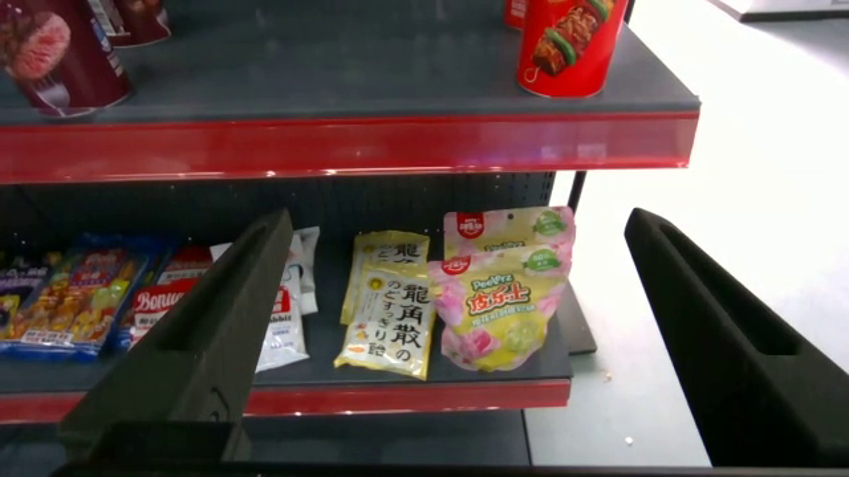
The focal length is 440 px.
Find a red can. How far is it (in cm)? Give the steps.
Location: (573, 27)
Endpoints: (522, 48), (613, 48)
Size in the image = 613 - 522 = 91 px
Actual size ≈ 5.9 cm
Distance from the camera = focal length * actual size / size in the image = 440 * 5.9 / 91 = 28.5 cm
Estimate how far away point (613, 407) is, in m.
1.064
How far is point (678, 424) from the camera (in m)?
1.028
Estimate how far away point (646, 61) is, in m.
0.346
